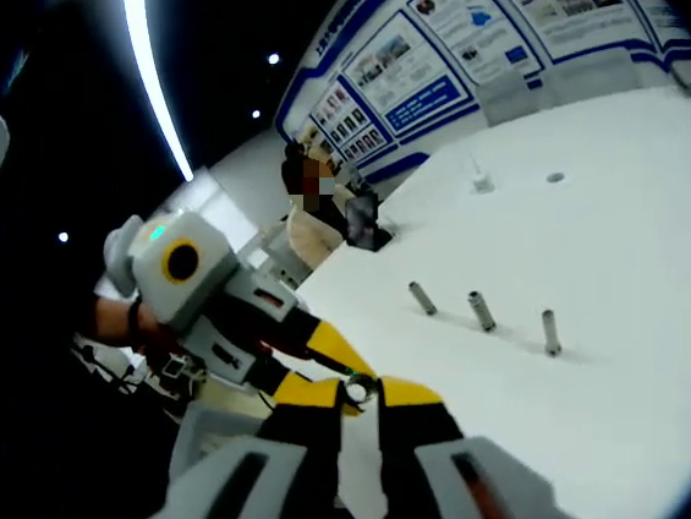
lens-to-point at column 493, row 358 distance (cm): 22.2
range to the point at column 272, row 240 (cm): 143.6
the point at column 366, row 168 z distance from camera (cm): 358.0
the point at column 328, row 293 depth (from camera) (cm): 65.4
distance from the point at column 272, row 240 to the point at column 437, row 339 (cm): 127.4
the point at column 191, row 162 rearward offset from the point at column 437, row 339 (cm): 358.9
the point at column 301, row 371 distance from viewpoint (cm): 44.5
